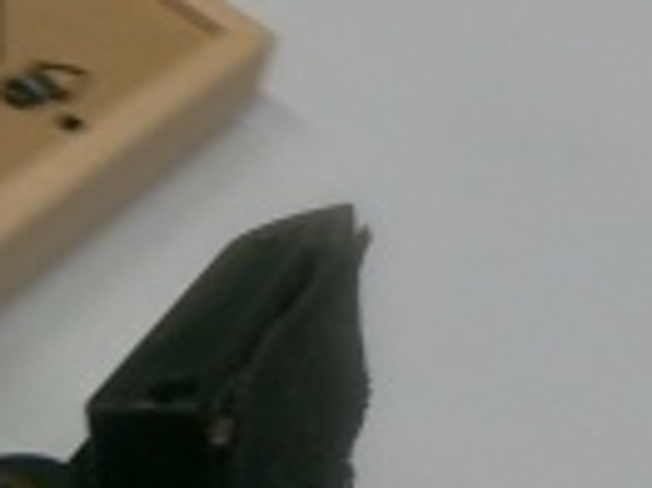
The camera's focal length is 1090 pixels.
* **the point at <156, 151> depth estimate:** 26.6 cm
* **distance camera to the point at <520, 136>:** 33.5 cm
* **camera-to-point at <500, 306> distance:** 28.6 cm
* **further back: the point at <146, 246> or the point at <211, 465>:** the point at <146, 246>
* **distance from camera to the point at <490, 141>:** 32.9 cm
